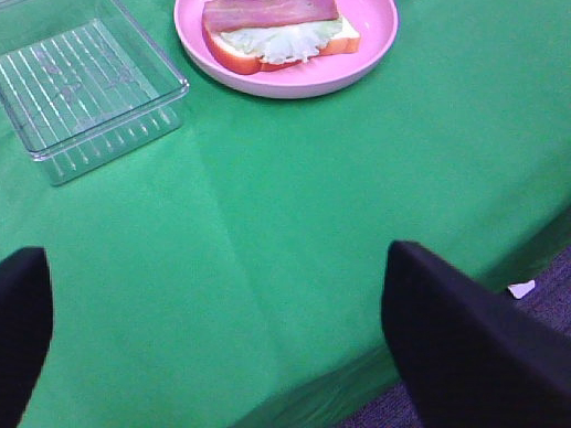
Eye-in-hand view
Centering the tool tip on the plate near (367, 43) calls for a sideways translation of 151 mm right.
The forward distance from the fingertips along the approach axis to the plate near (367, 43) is 415 mm.
